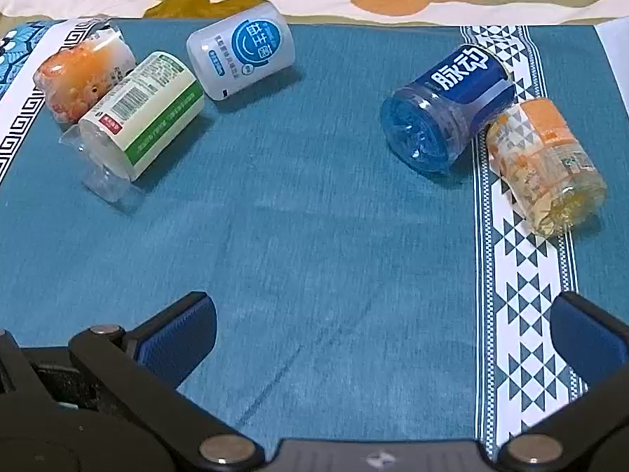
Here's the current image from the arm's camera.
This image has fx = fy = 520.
What's the blue logo at pixel 256,41's width? Roughly is fine. Answer in a sentence. -> I'd put it at 0.04 meters.
